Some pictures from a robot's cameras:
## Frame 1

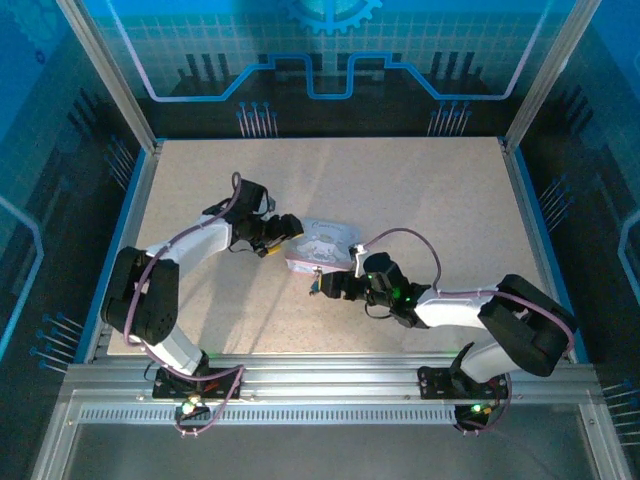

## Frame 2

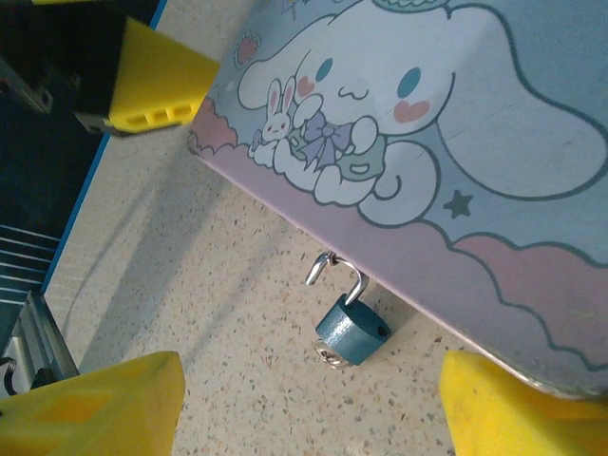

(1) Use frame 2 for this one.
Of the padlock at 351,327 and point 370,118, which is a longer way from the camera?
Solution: The padlock at 351,327
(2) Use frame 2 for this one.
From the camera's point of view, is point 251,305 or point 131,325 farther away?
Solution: Point 131,325
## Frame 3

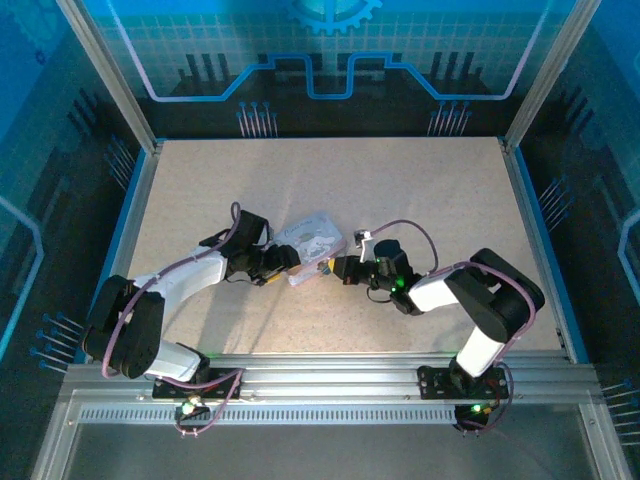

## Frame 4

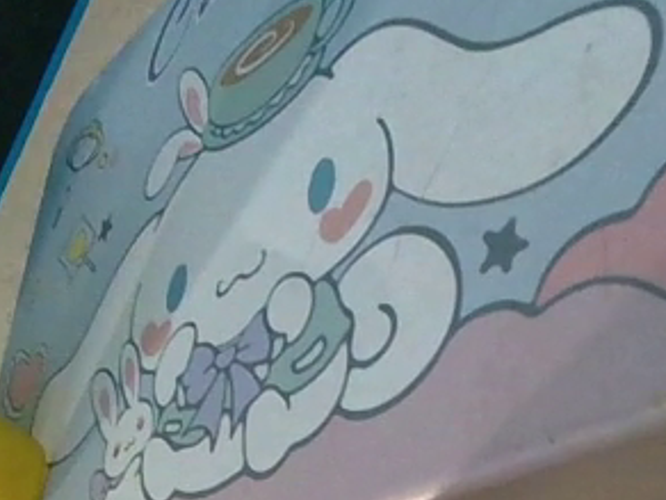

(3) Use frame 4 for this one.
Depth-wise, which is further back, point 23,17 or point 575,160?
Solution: Point 23,17
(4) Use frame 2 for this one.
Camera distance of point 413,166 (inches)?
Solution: About 3.4 inches
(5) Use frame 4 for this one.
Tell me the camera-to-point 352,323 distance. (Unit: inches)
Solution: About 3.8 inches
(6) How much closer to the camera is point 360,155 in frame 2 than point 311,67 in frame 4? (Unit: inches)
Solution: 1.3 inches
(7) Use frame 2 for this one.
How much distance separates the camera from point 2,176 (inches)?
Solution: About 20.9 inches
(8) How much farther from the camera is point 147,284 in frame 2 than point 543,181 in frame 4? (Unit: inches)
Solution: 9.3 inches
